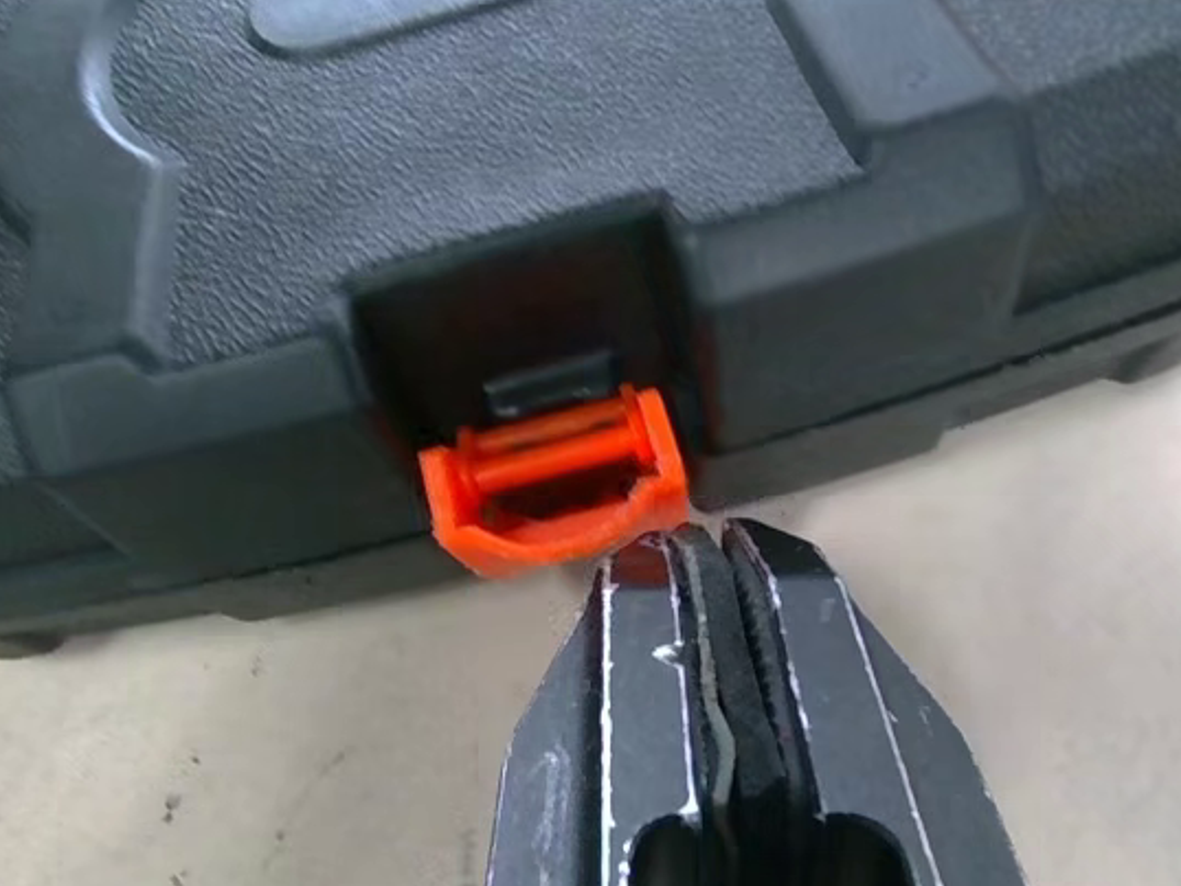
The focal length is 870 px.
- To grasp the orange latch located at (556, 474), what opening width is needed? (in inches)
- 0.6 inches.
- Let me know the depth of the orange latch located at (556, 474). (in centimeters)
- 8.4 centimeters.
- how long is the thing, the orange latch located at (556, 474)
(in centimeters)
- 2.4 centimeters.
